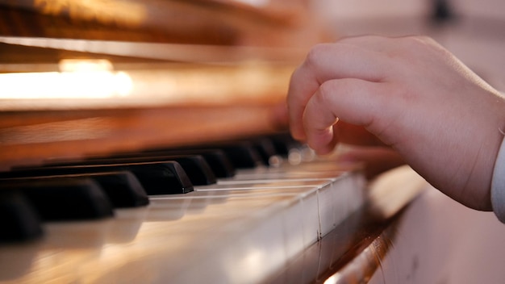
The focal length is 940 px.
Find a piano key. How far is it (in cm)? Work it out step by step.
Location: (185, 161)
Edge pixels: (47, 164), (212, 171)
Size in pixels = √((212 − 47)² + (171 − 164)²) = 165 px
Actual size ≈ 7.0 cm
Depth = focal length × actual size ÷ size in pixels = 940 × 7.0 ÷ 165 = 39.9 cm
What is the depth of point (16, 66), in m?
0.426
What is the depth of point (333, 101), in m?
0.386
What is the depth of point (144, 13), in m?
0.523
